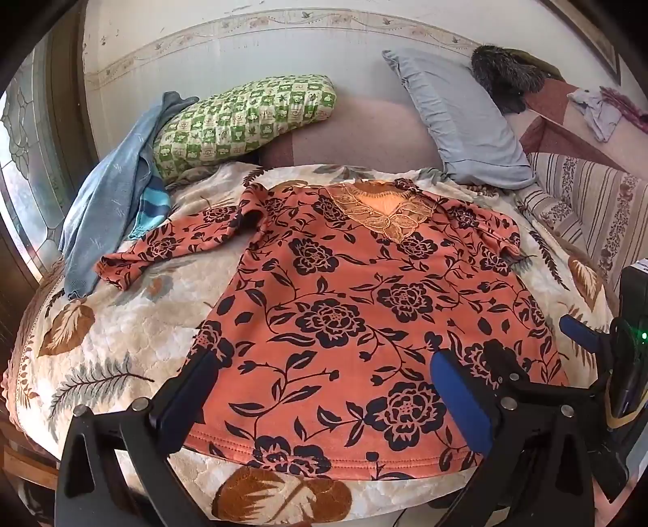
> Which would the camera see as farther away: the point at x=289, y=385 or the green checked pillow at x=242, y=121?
the green checked pillow at x=242, y=121
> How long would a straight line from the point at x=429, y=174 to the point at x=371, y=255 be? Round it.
37 cm
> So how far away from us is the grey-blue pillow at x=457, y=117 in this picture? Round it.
52 cm
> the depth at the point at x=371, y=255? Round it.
38 cm
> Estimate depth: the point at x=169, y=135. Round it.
47 cm
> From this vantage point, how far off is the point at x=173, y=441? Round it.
6 cm
